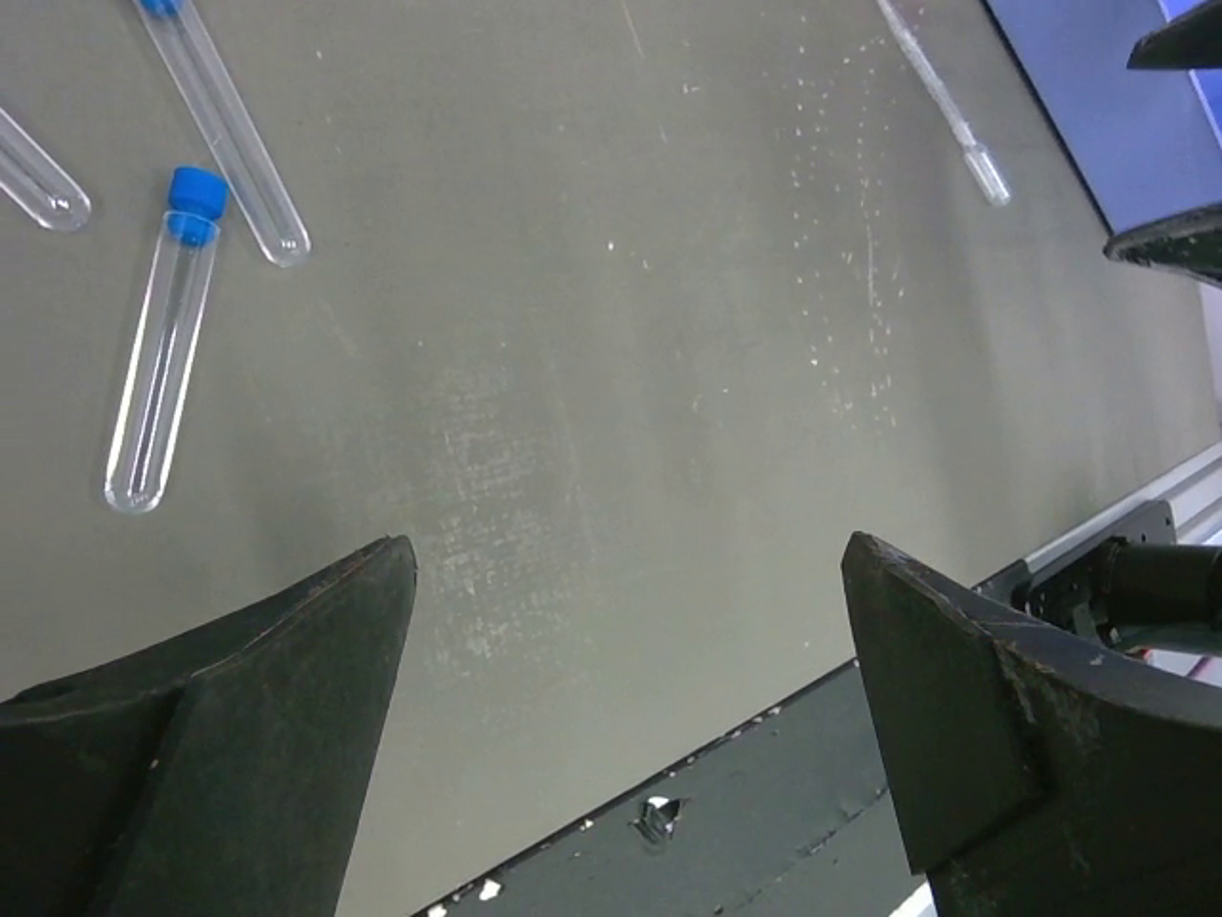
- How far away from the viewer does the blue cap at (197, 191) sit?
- Depth: 18.8 cm.
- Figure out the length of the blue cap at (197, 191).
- I make the blue cap at (197, 191) about 1.9 cm.
